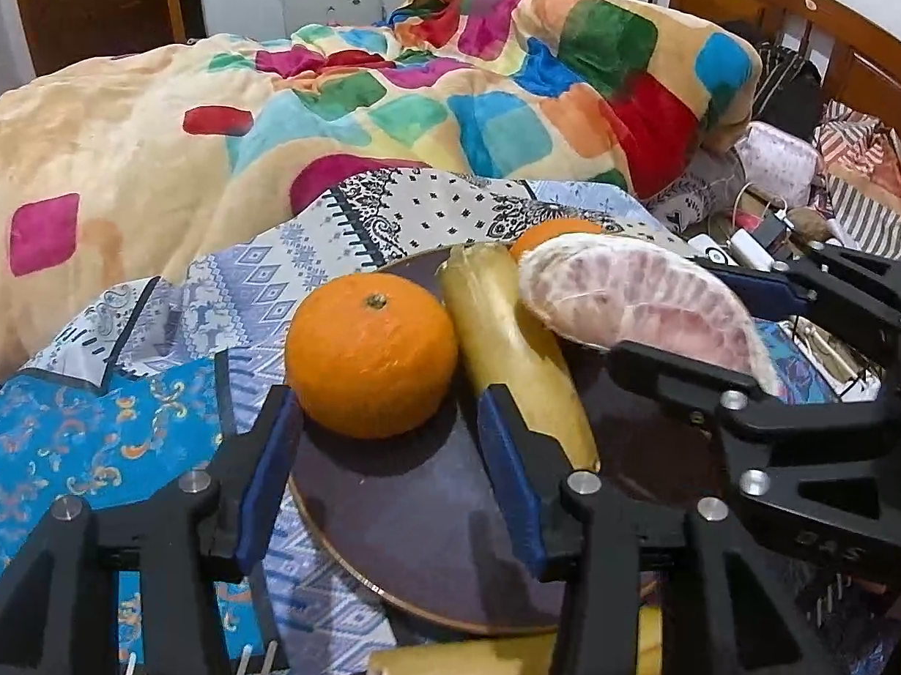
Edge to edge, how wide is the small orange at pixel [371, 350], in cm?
about 6.1 centimeters

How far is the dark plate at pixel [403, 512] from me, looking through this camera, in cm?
about 15.3 centimeters

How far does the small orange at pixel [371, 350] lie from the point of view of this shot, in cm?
about 15.0 centimeters

